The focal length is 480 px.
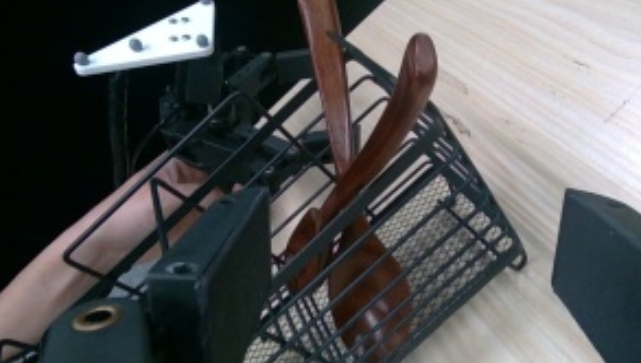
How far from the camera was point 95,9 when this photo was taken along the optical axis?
919mm

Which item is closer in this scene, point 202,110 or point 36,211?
point 202,110

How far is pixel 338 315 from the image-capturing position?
0.231 meters

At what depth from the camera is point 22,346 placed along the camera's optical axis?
349 millimetres

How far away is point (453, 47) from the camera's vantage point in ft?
1.212

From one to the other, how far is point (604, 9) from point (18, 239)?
1.292 meters

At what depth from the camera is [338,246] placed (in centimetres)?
23.2

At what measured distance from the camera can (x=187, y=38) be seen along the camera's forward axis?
0.918 ft

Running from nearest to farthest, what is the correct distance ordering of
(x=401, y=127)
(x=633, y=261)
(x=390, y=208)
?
1. (x=633, y=261)
2. (x=401, y=127)
3. (x=390, y=208)

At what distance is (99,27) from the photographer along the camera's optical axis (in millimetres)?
940

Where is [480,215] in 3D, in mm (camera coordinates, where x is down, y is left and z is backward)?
(20, -96, -278)

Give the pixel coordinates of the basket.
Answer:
(451,239)

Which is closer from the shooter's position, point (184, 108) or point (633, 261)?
point (633, 261)

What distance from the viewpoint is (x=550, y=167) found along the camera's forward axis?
0.267 meters

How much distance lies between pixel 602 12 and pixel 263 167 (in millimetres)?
247

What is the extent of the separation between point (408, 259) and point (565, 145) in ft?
0.383

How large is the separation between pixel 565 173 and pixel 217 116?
0.215 m

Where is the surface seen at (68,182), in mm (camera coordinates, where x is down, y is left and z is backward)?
(3, 569, -1136)
